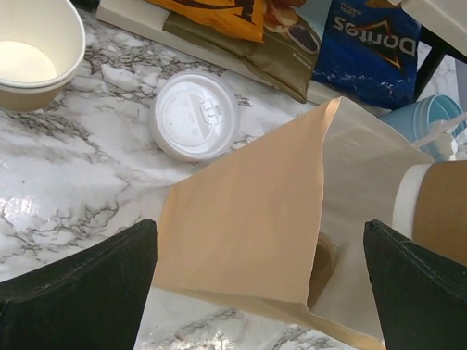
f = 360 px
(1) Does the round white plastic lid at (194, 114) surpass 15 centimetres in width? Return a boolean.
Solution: false
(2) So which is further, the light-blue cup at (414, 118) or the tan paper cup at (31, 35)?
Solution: light-blue cup
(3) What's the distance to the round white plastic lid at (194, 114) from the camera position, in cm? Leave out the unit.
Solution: 38.4
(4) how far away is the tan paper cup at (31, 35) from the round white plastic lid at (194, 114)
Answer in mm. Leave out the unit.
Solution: 157
